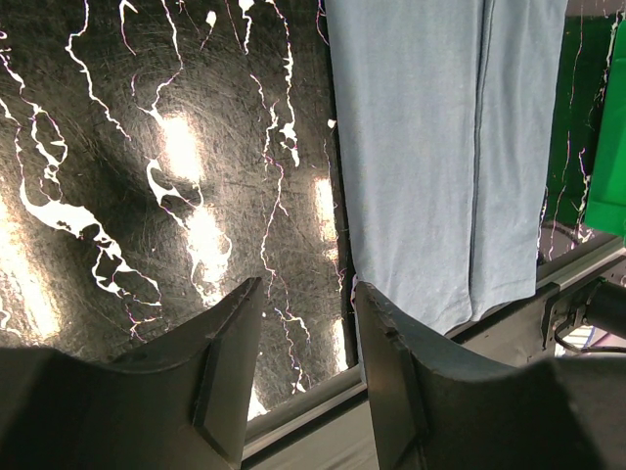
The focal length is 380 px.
Input: How far to the side of the end effector does the green tray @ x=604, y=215 lie in centimetres?
Output: 33.2 cm to the right
Input: Say how far the tool tip is from the cloth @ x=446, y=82. [centimetres]
Output: 20.6 cm
Input: How far forward of the tool tip is the green tray, along the tool axis in centimetres?
Output: 21.8 cm
